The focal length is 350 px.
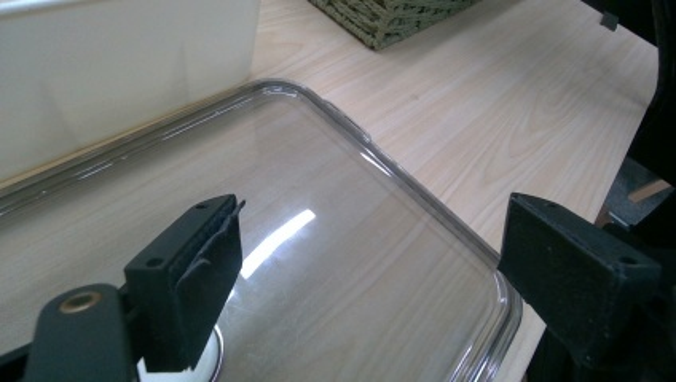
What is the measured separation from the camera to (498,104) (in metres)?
0.282

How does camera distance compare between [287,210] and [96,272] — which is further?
[287,210]

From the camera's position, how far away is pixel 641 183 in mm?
1201

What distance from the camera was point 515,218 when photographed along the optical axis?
0.090 m

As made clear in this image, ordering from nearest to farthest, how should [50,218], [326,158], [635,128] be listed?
[50,218]
[326,158]
[635,128]

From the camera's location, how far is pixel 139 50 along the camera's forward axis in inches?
5.80

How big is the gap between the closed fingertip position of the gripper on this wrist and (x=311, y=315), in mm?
67

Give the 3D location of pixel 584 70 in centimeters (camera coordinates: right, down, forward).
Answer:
(25.3, -12.4, 35.4)

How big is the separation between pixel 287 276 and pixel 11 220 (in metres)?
0.118

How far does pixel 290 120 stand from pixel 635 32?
1.676 feet

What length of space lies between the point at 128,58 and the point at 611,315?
182 mm

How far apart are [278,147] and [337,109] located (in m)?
0.052

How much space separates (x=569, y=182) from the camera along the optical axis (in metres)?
0.251

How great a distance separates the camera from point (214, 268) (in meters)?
0.081

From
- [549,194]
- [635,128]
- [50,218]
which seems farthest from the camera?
[635,128]

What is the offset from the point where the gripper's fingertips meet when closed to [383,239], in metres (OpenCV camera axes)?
(0.014, 0.018, 0.072)

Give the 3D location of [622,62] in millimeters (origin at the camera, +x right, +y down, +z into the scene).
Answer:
(322, -146, 389)

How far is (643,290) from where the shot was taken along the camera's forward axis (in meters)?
0.062

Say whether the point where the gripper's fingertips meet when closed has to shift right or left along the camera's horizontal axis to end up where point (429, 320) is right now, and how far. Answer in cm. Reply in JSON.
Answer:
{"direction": "right", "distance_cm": 3.5}

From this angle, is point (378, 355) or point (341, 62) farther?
point (341, 62)

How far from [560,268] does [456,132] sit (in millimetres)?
187

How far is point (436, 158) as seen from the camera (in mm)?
230

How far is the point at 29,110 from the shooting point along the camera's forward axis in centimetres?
13.4

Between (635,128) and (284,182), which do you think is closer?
(284,182)

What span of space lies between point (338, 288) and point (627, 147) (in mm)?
294

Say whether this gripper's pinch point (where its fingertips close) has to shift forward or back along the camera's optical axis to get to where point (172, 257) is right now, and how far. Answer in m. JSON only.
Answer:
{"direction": "back", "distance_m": 0.049}

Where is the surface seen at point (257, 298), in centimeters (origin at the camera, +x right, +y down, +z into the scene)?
(-3.6, 4.8, 15.3)
